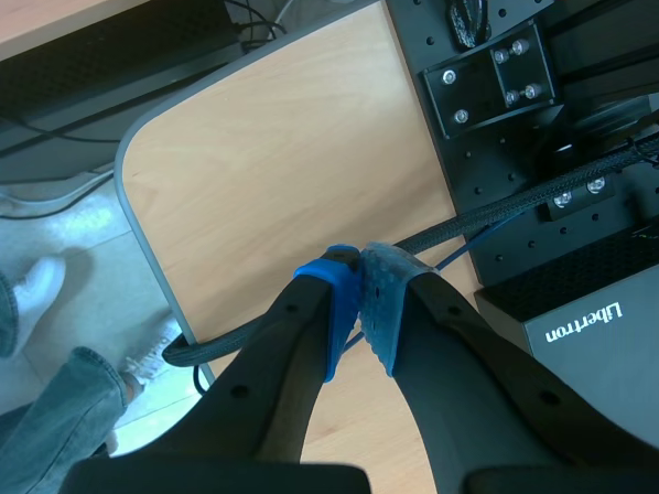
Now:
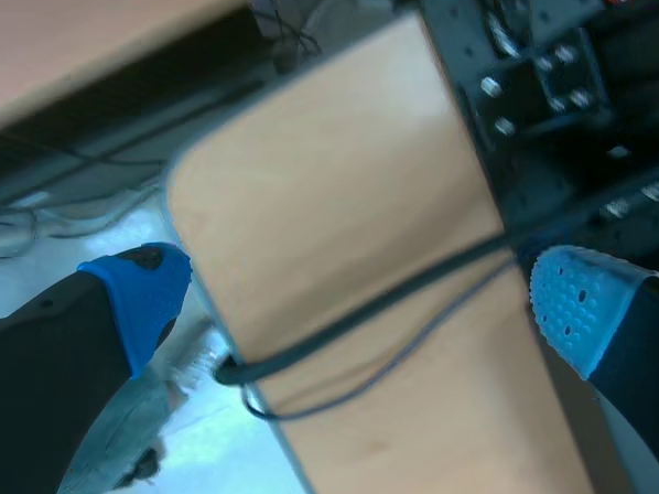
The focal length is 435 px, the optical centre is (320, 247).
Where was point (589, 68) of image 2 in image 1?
[541, 63]
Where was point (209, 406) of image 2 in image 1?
[166, 398]
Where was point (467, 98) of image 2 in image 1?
[427, 87]
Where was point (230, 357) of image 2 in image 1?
[183, 337]
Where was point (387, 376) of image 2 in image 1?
[340, 359]
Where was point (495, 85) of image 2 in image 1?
[454, 76]
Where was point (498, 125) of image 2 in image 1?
[455, 114]
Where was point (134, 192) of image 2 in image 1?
[93, 175]
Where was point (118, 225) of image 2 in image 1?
[74, 208]
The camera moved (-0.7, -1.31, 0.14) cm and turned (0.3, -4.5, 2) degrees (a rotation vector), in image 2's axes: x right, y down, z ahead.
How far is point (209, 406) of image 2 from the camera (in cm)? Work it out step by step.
In image 1: (166, 398)
Lens distortion: small
Corrected for the turn = (166, 398) rotated by (-0.3, 4.5, -2) degrees = (208, 402)
Shift in y = 402 - 406 = -4 px, too small to triangulate
Depth by eye ≈ 111.8 cm
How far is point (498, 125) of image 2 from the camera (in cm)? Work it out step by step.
In image 1: (455, 114)
Lens distortion: small
Corrected for the turn = (455, 114) rotated by (-0.3, 4.5, -2) degrees = (488, 107)
Shift in y = 107 - 125 = -18 px
Pixels from centre = 107 - 247 = -140 px
Depth = (focal length × move down - pixels from centre × move ahead) / shift = (435 × (-1.31) - (-140) × 0.14) / (-18) = (-569.85 - (-19.6)) / (-18) = -550.25 / (-18) = 30.6 cm
